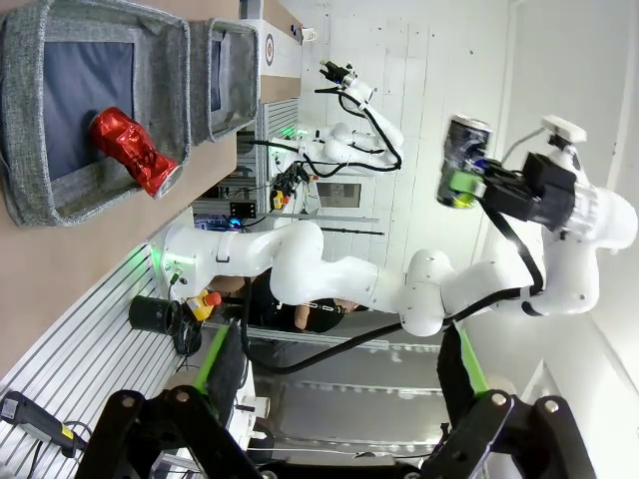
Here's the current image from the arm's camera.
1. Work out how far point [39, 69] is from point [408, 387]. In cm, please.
My estimate is 361 centimetres.
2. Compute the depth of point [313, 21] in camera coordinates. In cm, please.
I'd say 321 centimetres.
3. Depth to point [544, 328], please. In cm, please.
Maybe 243 centimetres.
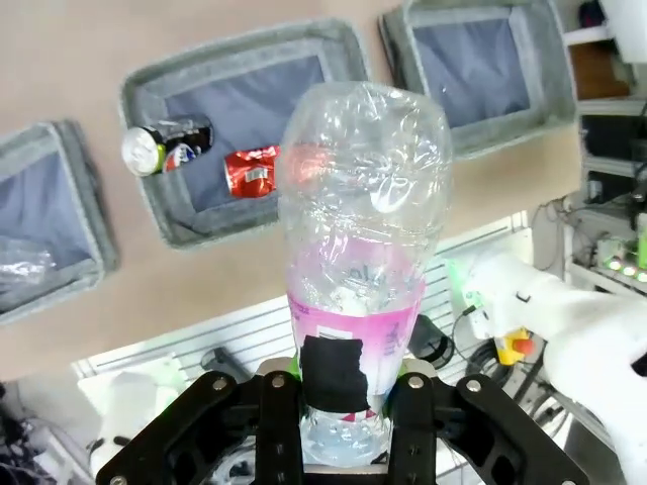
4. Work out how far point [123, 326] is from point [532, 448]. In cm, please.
My estimate is 55 centimetres.
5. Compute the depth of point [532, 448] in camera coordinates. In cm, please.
I'd say 7 centimetres.
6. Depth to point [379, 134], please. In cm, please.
Maybe 8 centimetres.
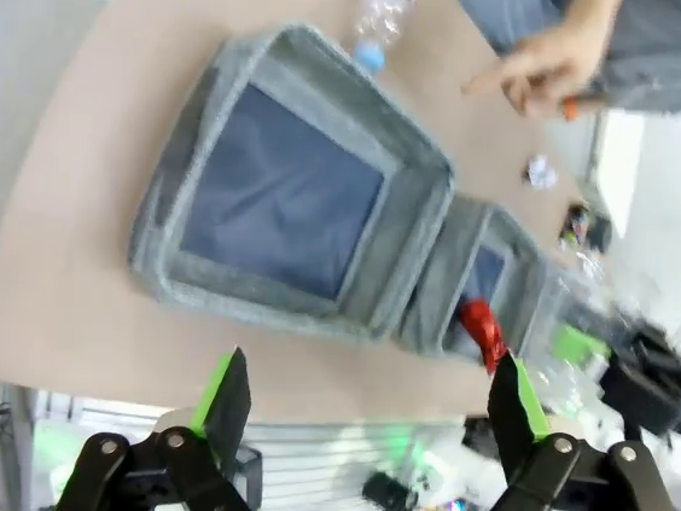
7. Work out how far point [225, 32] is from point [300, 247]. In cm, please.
My estimate is 22 centimetres.
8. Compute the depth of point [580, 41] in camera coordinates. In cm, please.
I'd say 33 centimetres.
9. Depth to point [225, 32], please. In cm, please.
Maybe 34 centimetres.
